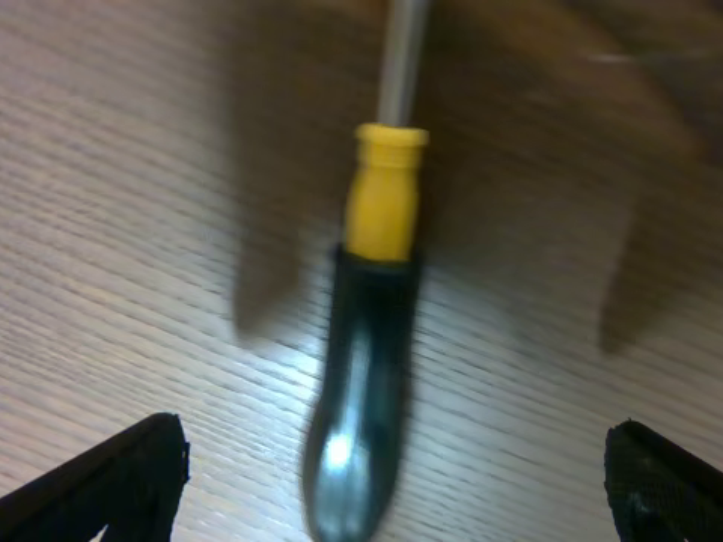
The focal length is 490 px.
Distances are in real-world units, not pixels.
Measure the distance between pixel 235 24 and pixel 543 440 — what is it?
115 millimetres

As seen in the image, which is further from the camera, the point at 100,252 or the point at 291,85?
the point at 100,252

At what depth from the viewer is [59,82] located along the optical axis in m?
0.105

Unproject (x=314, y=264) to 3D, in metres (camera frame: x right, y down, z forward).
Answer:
(-0.010, -0.002, 0.111)

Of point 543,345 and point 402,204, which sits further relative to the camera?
point 543,345

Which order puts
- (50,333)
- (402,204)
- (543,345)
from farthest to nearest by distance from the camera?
(50,333) → (543,345) → (402,204)

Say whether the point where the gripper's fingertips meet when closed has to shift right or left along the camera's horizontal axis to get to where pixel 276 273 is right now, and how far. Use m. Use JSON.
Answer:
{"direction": "left", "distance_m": 0.025}

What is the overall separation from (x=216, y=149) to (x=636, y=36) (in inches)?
3.30

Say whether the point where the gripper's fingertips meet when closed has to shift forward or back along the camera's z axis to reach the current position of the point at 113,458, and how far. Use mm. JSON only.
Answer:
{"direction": "back", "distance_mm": 18}

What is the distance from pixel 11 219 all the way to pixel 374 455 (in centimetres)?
10.0

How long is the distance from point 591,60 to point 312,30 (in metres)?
0.052

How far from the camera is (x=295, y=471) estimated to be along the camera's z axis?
13.4 centimetres

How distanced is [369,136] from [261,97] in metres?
0.026

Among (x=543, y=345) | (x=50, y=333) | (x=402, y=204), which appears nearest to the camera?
(x=402, y=204)

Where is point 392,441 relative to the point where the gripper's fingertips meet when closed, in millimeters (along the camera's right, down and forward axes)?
(1, 4, 12)

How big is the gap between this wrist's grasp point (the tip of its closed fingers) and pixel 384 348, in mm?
19

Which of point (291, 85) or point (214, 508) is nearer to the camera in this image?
point (291, 85)

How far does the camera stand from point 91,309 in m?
0.125

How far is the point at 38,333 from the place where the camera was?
130 mm

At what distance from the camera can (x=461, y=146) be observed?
9.6 centimetres

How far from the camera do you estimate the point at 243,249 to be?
112 mm

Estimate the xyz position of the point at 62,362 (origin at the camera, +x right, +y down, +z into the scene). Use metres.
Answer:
(-0.078, 0.024, 0.133)

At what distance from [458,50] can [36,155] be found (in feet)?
0.305

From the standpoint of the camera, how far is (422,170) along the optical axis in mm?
99

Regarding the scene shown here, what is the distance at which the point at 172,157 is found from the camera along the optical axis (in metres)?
0.107

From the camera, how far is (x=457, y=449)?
0.123 meters

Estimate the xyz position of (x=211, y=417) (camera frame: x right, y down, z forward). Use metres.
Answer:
(-0.039, 0.039, 0.131)
